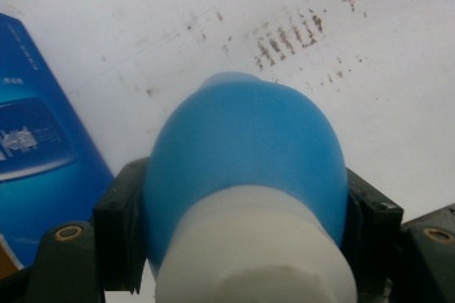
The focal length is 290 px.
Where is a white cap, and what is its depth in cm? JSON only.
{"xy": [255, 262], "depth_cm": 5.2}
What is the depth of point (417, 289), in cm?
6.3
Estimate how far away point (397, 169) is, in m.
0.303
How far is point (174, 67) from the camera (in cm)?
29.2
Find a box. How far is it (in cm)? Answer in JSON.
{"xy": [17, 175], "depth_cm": 19.8}
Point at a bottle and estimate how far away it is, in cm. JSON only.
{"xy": [239, 199], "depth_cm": 6.4}
